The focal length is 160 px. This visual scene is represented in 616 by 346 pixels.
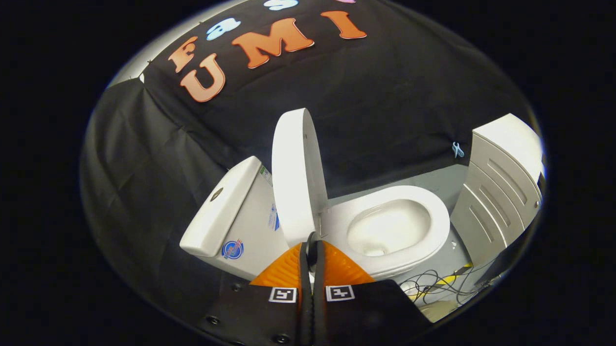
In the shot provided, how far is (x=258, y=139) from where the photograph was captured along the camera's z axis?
1.004 m

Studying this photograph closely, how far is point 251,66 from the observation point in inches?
25.11

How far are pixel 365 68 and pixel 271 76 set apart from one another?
0.530 metres

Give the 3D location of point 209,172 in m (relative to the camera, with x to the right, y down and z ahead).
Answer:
(-0.678, -0.010, 0.933)

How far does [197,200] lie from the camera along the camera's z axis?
2.705ft

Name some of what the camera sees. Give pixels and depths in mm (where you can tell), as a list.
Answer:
- white louvred cabinet [498,193]
- bowl [385,228]
- toilet lid [294,174]
- seat [434,203]
- cistern [224,213]: 293 mm

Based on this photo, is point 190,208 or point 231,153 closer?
point 190,208

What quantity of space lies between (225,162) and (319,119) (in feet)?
2.433

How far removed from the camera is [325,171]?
1207 mm

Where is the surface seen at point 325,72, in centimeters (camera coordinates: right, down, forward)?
(8.9, -63.2, 68.6)

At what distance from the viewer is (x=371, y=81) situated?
0.700 metres

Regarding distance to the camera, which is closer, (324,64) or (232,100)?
(324,64)

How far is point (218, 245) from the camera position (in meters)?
0.237

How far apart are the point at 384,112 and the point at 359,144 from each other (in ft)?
1.006

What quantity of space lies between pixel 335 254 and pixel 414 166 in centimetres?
135.7

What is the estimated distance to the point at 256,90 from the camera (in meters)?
0.754

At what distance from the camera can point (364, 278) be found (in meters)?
0.071

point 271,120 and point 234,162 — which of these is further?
point 234,162
